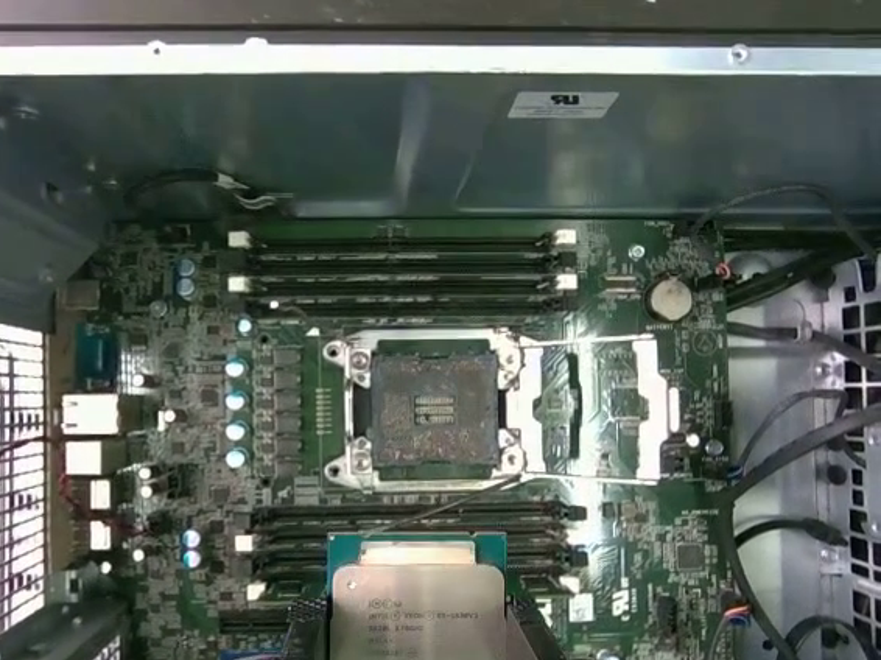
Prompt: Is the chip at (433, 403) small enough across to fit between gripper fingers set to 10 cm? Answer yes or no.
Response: yes

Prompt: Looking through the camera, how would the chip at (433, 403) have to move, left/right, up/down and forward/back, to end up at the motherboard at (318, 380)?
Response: left: 5.4 cm / up: 1.1 cm / forward: 0.1 cm

